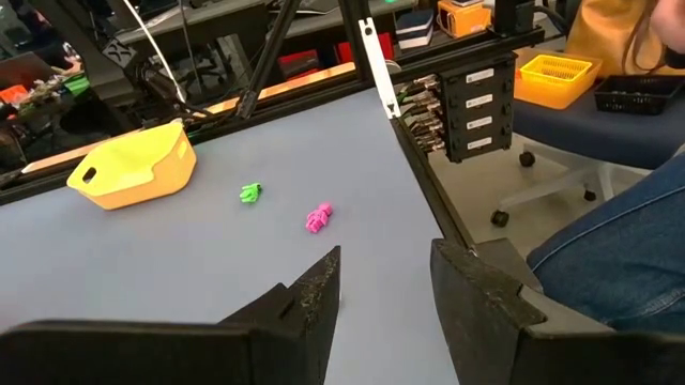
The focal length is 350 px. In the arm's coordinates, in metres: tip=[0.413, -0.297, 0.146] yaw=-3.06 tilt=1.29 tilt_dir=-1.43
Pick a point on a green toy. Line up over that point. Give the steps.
Green toy: at (250, 193)
Going straight down, the gripper lands: below the image
Offset right in the image ≈ -0.153 m
Offset up in the image ≈ 0.254 m
Image right, in the arm's axes = (cos(yaw), sin(yaw)) = (cos(-3.06), sin(-3.06)) = (-0.997, -0.082)
Image up, in the arm's axes = (-sin(yaw), cos(yaw)) = (0.082, -0.997)
Move = offset right × image right + offset up × image up = -0.153 × (-0.997, -0.082) + 0.254 × (0.082, -0.997) = (0.173, -0.241) m
Target = tip + move = (0.413, -0.297) + (0.173, -0.241) = (0.586, -0.538) m
Length of the move = √(0.173² + (-0.241)²) = 0.297 m
Lined up to begin with (within 0.02 m)? 0.297 ≥ 0.02, so no
